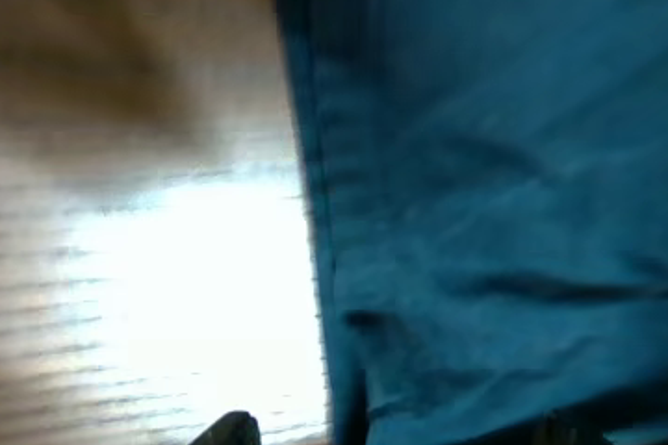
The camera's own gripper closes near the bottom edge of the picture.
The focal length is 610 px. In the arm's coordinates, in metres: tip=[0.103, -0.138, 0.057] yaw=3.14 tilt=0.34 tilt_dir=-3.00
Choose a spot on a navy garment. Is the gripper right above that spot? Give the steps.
Navy garment: at (641, 89)
Spot straight below the gripper: (308, 259)
Gap right in the picture: about 0.091 m
Gap up in the picture: about 0.040 m
Picture right, in the arm's axes = (cos(yaw), sin(yaw)) = (cos(3.14), sin(3.14)) = (-1.000, 0.002)
Picture up, in the arm's axes = (-sin(yaw), cos(yaw)) = (-0.002, -1.000)
Move = gap right * picture right + gap up * picture up = 0.091 * (-1.000, 0.002) + 0.040 * (-0.002, -1.000) = (-0.091, -0.040) m
Target = tip + move = (0.103, -0.138) + (-0.091, -0.040) = (0.012, -0.178) m
Distance to move = sqrt((-0.091)^2 + (-0.040)^2) = 0.099 m
Lined up (within 0.02 m)? 0.099 >= 0.02, so no
